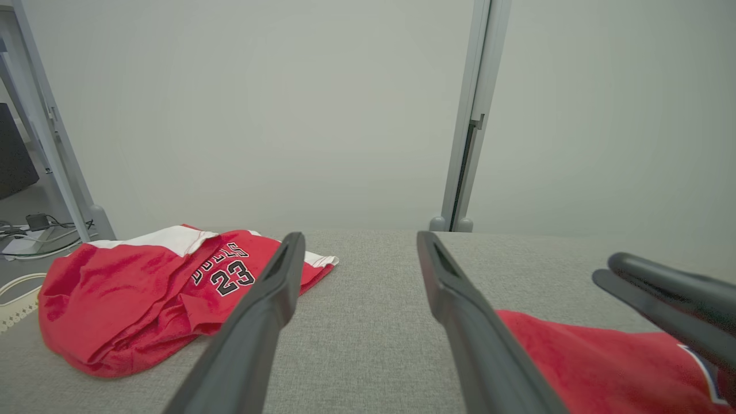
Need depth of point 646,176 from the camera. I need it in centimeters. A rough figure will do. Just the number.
69

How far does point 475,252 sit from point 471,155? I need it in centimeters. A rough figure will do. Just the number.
39

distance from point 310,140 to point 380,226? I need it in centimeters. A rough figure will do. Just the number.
29

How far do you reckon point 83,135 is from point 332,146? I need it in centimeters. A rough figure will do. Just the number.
63

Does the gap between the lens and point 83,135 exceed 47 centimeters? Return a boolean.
True

